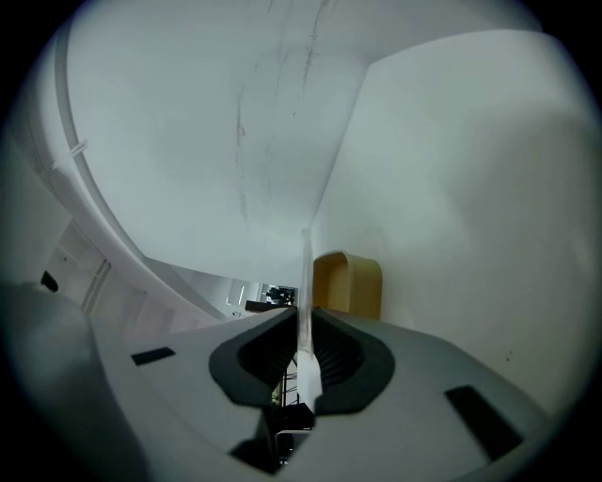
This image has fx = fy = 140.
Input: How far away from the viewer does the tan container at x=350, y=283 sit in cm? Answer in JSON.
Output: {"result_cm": 12.9}
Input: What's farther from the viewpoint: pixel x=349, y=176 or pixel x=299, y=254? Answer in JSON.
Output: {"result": "pixel x=299, y=254"}
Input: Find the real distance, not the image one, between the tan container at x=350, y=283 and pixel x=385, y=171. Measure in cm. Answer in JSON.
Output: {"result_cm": 15.1}
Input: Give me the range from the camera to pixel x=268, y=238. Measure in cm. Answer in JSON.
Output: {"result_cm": 65.2}
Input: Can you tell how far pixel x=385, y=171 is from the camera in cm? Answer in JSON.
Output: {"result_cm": 16.3}
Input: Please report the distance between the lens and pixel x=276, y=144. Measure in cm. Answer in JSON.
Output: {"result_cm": 34.7}
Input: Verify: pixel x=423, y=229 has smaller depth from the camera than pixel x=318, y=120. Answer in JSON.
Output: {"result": true}
